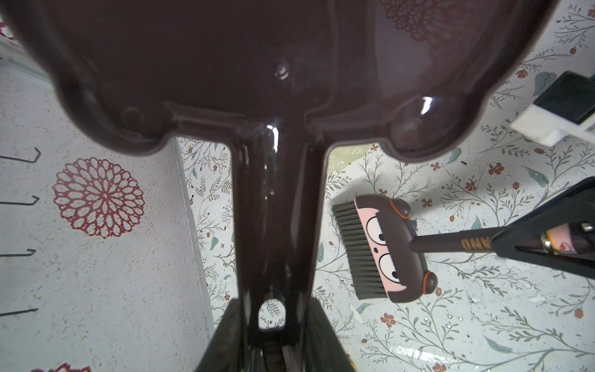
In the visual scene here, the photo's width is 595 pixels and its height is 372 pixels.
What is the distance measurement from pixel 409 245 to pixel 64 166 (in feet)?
1.990

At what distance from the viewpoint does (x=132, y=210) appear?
47.0cm

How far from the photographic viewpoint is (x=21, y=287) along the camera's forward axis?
0.275 meters

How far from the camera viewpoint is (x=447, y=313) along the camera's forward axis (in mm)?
337

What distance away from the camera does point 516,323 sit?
0.313 metres

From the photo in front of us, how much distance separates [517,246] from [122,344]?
57.4 cm

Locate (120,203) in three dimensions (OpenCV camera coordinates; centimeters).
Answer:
(-39.5, 3.6, 45.1)

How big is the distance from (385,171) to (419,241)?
0.132m

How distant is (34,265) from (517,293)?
2.246 feet

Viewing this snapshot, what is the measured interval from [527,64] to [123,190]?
2.457 ft

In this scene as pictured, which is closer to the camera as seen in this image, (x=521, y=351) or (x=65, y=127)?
(x=521, y=351)

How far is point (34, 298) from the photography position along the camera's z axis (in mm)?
284

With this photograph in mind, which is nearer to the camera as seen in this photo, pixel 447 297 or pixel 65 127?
pixel 447 297

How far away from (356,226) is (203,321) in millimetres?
426

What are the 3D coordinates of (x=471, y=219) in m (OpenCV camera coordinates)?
(0.245, 0.044, 0.343)

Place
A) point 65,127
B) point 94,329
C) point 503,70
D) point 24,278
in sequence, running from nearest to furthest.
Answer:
point 503,70
point 24,278
point 94,329
point 65,127

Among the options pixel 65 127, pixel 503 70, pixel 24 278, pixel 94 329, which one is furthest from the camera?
pixel 65 127

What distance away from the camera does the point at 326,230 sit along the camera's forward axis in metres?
0.413

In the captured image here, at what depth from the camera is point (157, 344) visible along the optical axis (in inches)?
16.42

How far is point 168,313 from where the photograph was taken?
0.459 meters

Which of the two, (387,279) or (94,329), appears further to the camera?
(94,329)

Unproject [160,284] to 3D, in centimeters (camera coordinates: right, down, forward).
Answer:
(-31.0, 20.9, 46.7)

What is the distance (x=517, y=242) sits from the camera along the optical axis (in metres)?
0.224
